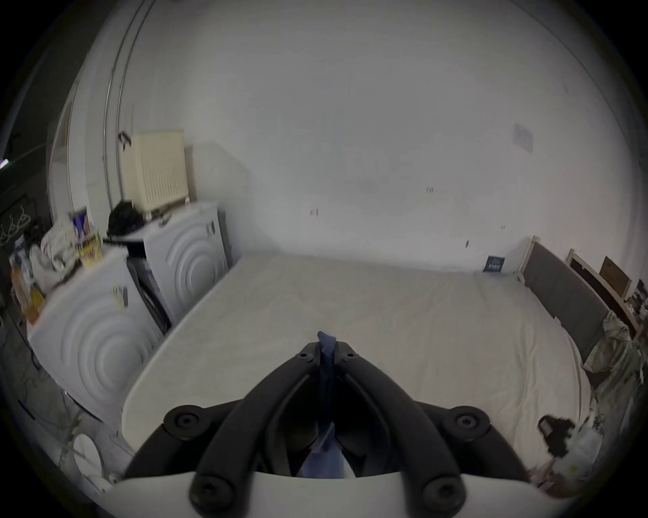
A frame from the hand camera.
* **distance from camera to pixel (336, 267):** 1044 mm
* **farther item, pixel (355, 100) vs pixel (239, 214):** pixel (239, 214)
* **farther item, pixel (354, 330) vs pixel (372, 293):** pixel (372, 293)
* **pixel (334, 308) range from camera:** 768 mm
